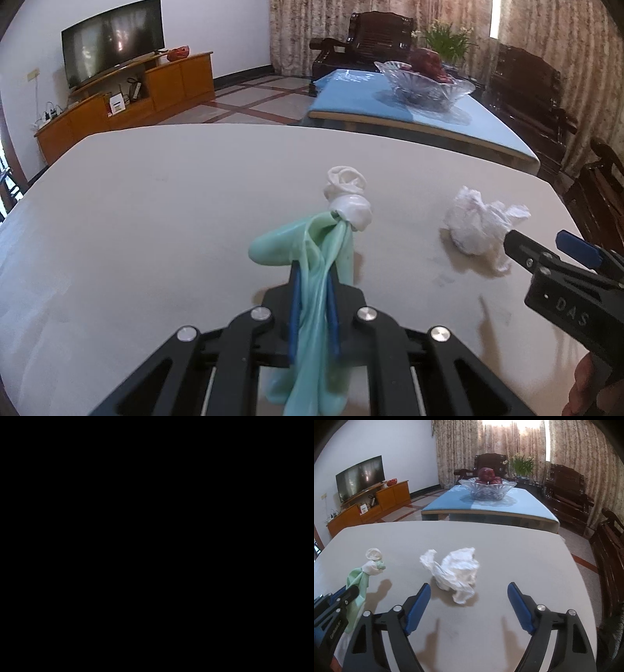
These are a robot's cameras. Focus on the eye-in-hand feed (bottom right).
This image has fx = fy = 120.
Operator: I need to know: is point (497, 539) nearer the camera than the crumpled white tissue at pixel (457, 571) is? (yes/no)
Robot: No.
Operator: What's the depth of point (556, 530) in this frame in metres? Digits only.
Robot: 0.39
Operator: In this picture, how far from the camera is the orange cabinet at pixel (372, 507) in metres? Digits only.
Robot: 1.81
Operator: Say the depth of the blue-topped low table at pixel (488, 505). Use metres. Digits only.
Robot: 0.46
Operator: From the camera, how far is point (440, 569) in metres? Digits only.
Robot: 0.14
